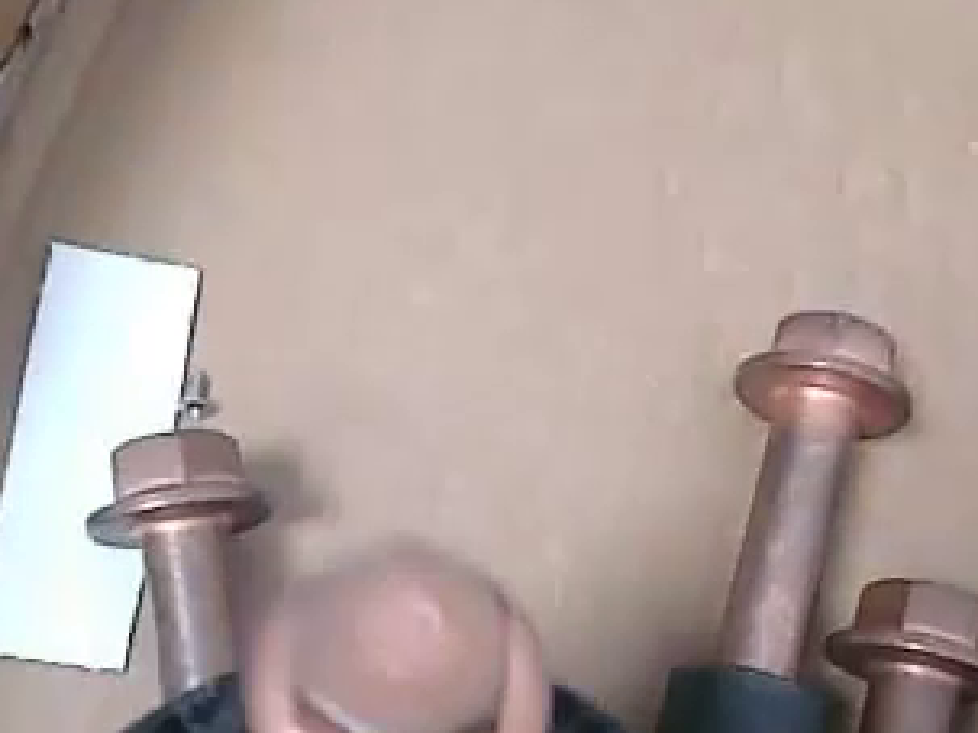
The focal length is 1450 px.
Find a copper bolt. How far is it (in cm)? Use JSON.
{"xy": [827, 389], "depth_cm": 16.9}
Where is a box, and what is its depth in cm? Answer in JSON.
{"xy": [411, 17], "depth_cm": 18.8}
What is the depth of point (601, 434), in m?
0.175
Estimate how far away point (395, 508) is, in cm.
17.0
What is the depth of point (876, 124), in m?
0.192
